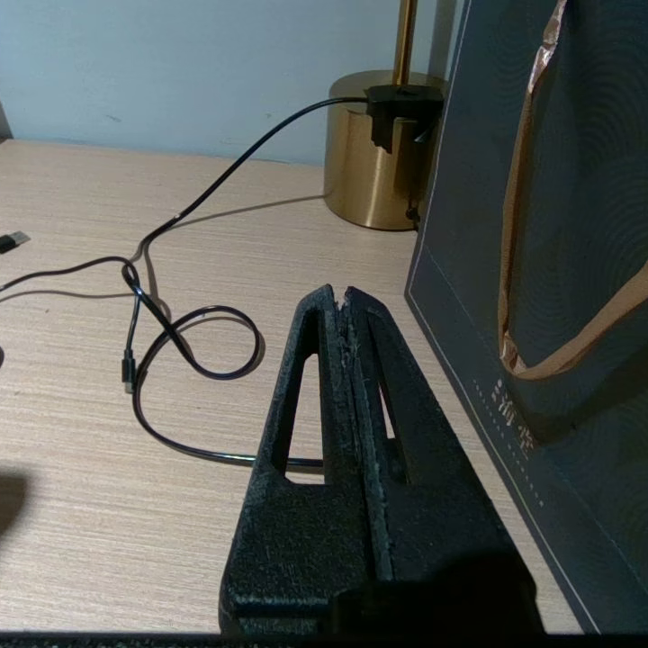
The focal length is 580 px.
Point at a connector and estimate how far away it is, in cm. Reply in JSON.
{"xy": [127, 361], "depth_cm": 39.7}
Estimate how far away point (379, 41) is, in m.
0.553
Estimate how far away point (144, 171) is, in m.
0.611
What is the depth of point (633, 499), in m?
0.243
